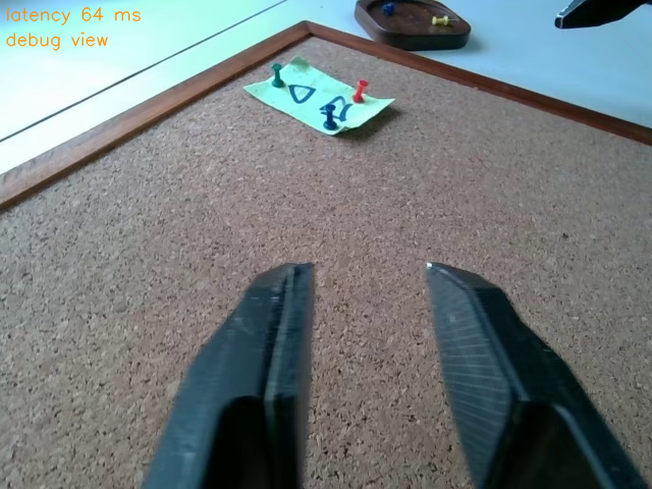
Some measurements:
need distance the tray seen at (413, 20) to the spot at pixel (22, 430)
Approximately 0.367 m
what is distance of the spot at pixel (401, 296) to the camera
Approximately 0.154 m
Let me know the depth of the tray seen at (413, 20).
Approximately 0.335 m
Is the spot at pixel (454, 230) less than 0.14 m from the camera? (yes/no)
No
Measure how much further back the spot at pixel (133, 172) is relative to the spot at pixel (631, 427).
Approximately 0.060 m
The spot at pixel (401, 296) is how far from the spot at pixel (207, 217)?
Approximately 0.088 m
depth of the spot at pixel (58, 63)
Approximately 0.243 m
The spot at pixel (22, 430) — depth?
Approximately 0.112 m
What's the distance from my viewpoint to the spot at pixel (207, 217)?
Approximately 0.173 m
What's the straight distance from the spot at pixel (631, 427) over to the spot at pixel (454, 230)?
Approximately 0.094 m
